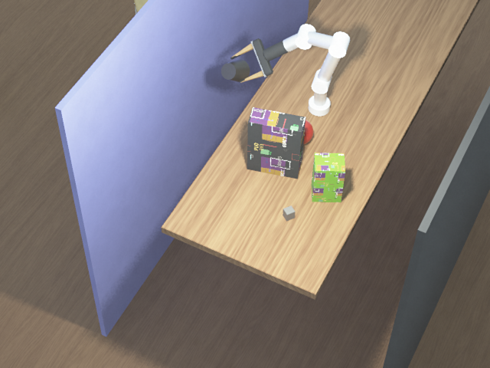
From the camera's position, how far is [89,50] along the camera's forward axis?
15.018 feet

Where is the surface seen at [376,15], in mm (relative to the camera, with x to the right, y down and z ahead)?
(464, -594, 3469)

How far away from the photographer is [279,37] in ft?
13.754

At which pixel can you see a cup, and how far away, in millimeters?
[236, 70], 3118 millimeters

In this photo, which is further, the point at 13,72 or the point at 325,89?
the point at 13,72

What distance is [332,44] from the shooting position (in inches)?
114.88

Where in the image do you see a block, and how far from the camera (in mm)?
(289, 213), 2881 mm

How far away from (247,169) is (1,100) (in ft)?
5.808

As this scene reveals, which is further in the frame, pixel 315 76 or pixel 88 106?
pixel 315 76

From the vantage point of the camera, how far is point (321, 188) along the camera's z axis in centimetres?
289.7

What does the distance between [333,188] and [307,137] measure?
0.225 metres

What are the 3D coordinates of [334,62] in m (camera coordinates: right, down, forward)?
(0.271, -0.369, 2.984)

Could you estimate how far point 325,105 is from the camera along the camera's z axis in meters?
3.150

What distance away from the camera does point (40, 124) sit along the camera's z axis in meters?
4.289

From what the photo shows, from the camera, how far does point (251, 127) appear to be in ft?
9.420

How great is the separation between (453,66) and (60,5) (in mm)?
1906

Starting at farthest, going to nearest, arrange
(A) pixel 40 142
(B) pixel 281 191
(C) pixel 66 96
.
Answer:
(A) pixel 40 142 > (B) pixel 281 191 > (C) pixel 66 96

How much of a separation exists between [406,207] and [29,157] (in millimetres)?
1602

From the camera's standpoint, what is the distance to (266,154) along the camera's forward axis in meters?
2.949
